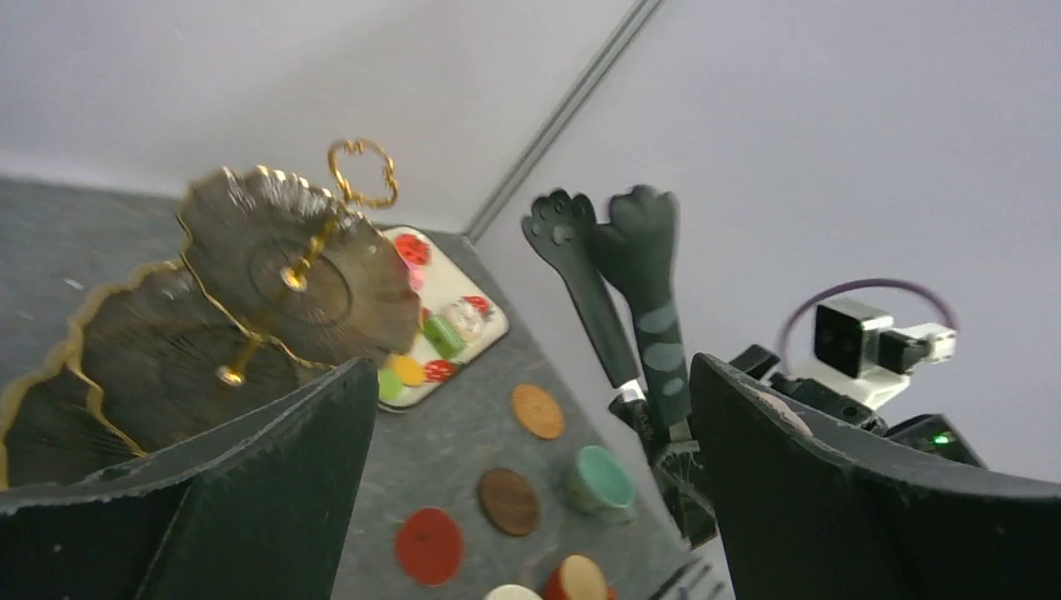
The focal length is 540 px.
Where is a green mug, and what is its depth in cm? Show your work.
Position in the image: (602, 490)
Endpoints: (596, 514), (612, 455)
Size in the image = √((612 − 596)² + (514 − 455)²) = 61 px
True size ≈ 8.4 cm
Depth = focal length × true size ÷ size in the image = 540 × 8.4 ÷ 61 = 74.4 cm
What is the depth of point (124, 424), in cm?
32.9
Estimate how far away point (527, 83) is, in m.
0.892
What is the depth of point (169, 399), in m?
0.371
